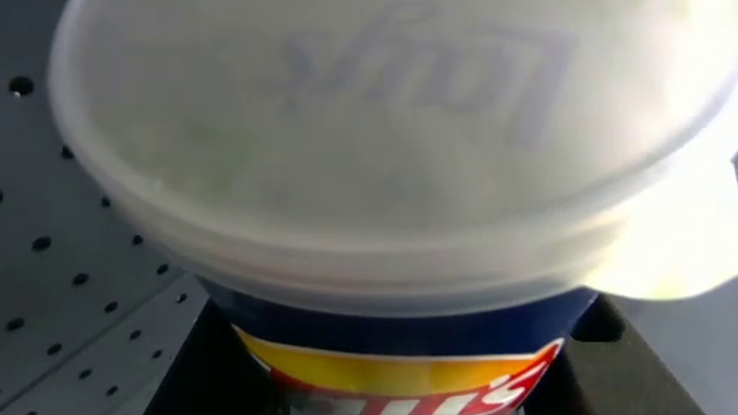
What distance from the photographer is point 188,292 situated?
0.245 meters

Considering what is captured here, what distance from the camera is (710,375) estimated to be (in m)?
0.217

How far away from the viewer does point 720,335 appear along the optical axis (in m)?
0.228

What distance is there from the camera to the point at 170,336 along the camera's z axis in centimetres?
24.9

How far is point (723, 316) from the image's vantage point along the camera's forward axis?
0.235 m

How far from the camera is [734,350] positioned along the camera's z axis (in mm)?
224

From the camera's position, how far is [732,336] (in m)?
0.228
